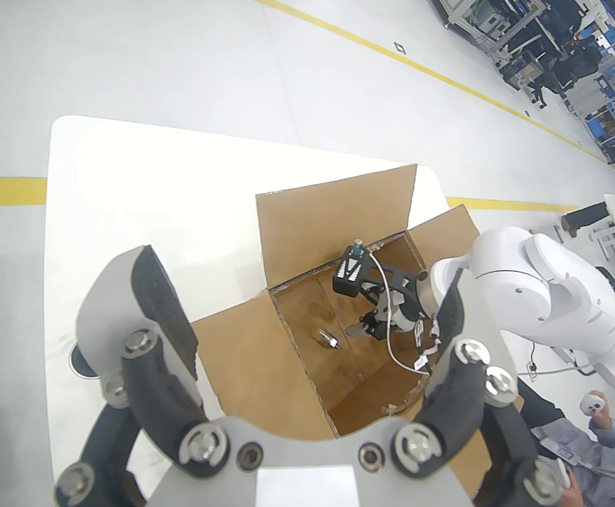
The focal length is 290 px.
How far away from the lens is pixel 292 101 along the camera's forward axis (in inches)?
68.14

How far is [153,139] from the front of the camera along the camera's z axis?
53.6cm

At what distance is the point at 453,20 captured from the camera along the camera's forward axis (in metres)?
3.725

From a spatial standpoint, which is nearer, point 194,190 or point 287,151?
point 194,190

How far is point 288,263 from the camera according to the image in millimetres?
367

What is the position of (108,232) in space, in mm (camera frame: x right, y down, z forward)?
(-305, -32, 446)

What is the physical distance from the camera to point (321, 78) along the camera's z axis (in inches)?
77.10

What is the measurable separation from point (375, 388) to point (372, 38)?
3036 mm

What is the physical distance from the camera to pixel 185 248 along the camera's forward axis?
493 millimetres

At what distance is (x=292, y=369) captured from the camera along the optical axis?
1.098 feet

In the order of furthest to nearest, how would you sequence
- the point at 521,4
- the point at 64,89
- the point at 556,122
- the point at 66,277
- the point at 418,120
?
the point at 556,122 > the point at 521,4 > the point at 418,120 > the point at 64,89 > the point at 66,277

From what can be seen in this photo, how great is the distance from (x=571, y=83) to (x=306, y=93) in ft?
20.775

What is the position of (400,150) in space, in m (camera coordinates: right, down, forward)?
(0.693, -0.775, 2.138)

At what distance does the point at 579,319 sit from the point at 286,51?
7.097ft

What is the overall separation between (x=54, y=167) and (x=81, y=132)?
0.261ft

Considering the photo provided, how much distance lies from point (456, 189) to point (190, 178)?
2382 millimetres

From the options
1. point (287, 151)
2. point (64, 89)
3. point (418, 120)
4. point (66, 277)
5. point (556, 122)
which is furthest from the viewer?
point (556, 122)

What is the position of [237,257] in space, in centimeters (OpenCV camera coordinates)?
(-12.6, 0.8, 53.1)

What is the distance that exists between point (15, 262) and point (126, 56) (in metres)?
1.029

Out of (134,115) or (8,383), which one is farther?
(134,115)

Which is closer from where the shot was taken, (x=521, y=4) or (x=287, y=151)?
(x=287, y=151)

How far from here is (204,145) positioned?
58.3 cm

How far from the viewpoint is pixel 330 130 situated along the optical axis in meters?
1.813
